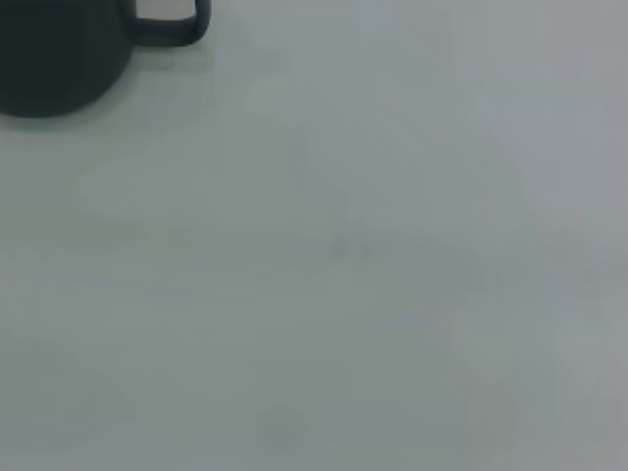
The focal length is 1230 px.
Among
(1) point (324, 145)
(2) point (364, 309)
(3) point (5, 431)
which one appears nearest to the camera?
(3) point (5, 431)

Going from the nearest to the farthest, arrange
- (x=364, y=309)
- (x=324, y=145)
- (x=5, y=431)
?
(x=5, y=431) → (x=364, y=309) → (x=324, y=145)

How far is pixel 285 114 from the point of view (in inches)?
22.49

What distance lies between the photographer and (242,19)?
59.7 centimetres

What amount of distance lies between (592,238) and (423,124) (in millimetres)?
90

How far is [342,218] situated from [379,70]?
0.084 m

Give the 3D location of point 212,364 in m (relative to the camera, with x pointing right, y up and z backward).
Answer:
(-0.041, -0.053, -0.501)

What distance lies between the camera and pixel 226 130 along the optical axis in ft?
1.847

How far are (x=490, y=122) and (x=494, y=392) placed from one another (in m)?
0.135

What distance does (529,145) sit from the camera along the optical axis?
22.67 inches

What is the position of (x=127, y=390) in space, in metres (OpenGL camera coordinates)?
(-0.075, -0.063, -0.491)

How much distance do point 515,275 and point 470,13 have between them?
0.471 ft

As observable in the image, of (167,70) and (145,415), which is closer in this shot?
(145,415)

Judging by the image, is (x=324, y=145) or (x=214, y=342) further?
(x=324, y=145)

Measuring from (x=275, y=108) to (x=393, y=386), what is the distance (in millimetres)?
146

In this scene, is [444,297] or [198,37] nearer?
[444,297]

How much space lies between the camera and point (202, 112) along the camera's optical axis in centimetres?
56.6

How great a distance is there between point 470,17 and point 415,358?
0.610 ft

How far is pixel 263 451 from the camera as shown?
484 mm

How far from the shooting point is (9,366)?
490 mm

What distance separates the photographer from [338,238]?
539 millimetres

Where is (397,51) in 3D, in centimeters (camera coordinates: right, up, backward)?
(3.8, 8.6, -59.6)

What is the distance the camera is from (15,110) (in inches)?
21.70
